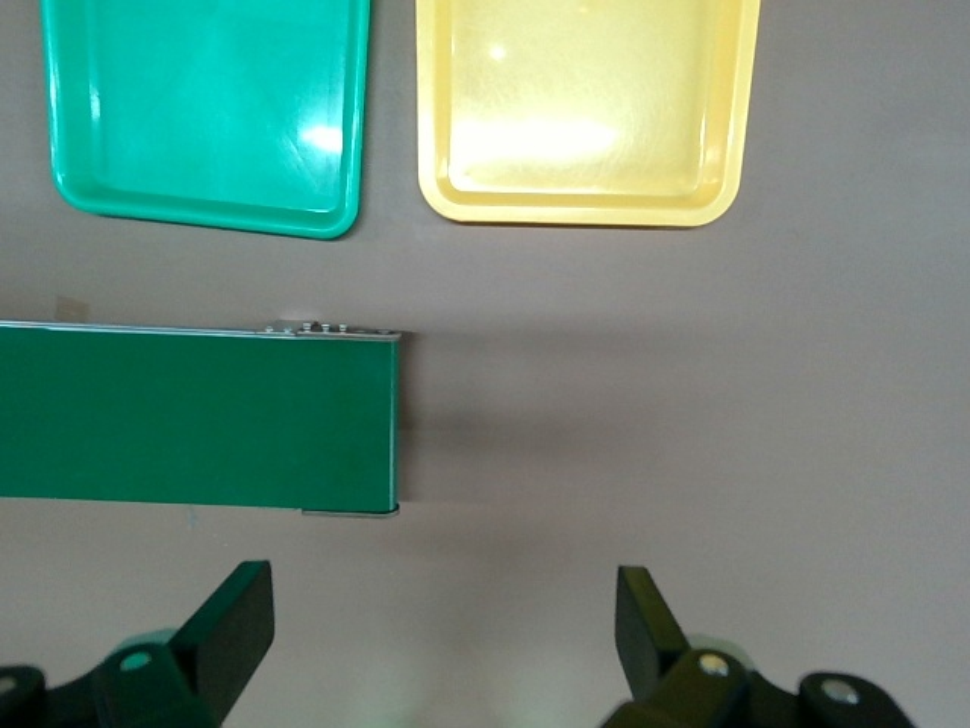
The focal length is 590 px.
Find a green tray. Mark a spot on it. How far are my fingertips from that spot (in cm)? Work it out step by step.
Where the fingertips would meet: at (450, 580), depth ≈ 16.4 cm
Green tray: at (205, 111), depth ≈ 49.2 cm
Ahead = object depth − fingertip depth = 49.2 − 16.4 = 32.8 cm
Right of the fingertips ≈ -22.9 cm
Down from the fingertips ≈ -27.5 cm
Total distance = √(ahead² + right² + down²) = √(32.8² + (-22.9)² + (-27.5)²) = 48.5 cm
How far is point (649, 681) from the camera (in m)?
0.118
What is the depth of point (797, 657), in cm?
61.8
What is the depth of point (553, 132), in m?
0.496
